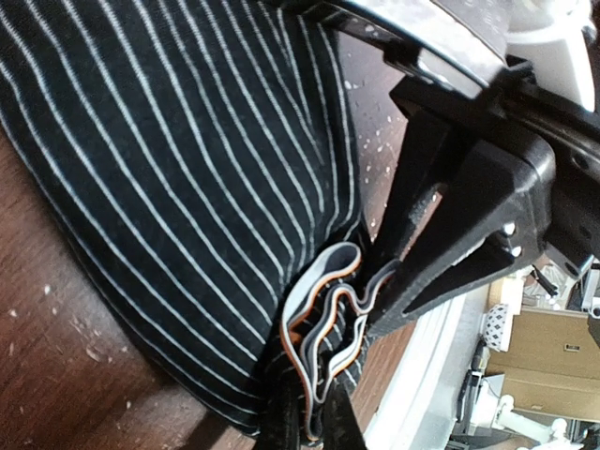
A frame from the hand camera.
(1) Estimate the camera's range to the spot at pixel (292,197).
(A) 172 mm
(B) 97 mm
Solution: (B) 97 mm
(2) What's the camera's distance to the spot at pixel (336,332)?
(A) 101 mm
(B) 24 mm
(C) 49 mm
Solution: (A) 101 mm
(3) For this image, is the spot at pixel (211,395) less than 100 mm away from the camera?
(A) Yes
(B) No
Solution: (A) Yes
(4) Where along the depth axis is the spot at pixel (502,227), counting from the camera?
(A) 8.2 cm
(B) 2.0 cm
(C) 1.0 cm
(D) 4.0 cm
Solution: (A) 8.2 cm
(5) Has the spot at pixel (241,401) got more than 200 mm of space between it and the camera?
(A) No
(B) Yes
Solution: (A) No
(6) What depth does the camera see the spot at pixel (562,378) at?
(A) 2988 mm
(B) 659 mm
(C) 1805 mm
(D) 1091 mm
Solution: (C) 1805 mm
